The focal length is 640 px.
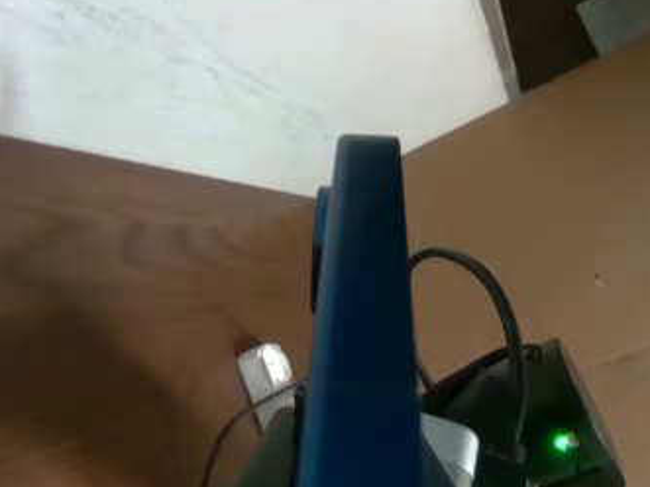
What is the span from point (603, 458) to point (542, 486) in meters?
0.028

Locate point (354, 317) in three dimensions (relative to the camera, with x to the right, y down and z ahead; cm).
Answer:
(0.4, 0.9, 7.9)

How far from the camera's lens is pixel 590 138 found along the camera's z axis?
91.2 cm

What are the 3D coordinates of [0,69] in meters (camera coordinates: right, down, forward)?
(-0.205, -0.110, 0.405)

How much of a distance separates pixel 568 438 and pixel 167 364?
37.5 centimetres

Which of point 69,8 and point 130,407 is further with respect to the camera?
point 130,407

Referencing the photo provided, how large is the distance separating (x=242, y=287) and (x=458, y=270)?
389mm

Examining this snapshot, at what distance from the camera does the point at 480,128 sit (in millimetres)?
981

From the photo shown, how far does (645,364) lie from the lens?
0.886 meters

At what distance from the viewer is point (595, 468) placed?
26.8 centimetres

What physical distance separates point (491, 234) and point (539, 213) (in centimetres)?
7.8

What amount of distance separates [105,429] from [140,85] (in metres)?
0.255

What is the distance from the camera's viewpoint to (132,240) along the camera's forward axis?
22.84 inches

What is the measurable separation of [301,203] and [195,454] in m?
0.564

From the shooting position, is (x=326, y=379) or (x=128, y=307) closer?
(x=326, y=379)

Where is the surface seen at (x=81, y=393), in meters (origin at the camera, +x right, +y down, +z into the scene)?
(-0.169, 0.104, 0.454)

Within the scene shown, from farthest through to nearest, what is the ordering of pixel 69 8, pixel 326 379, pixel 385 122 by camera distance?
pixel 385 122 → pixel 69 8 → pixel 326 379

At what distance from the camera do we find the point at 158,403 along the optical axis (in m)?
0.523

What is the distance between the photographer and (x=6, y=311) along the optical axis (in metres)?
0.423

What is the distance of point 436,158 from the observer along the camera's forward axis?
1009 millimetres

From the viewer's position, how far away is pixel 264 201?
35.34 inches

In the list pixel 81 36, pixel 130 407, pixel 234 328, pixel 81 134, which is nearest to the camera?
pixel 81 36

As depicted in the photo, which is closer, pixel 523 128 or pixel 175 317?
pixel 175 317
